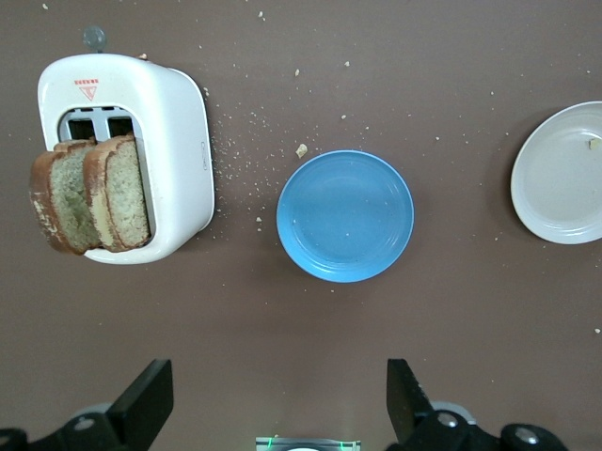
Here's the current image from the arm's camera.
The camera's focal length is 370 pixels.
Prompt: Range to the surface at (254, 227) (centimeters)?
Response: 56.1 centimeters

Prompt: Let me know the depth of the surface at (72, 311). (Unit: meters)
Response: 0.614 meters

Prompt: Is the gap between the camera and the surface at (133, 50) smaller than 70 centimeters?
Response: yes

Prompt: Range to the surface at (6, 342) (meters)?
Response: 0.636 meters

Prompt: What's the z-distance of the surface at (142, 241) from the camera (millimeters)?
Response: 388 millimeters

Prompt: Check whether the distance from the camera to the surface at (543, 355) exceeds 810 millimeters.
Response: no

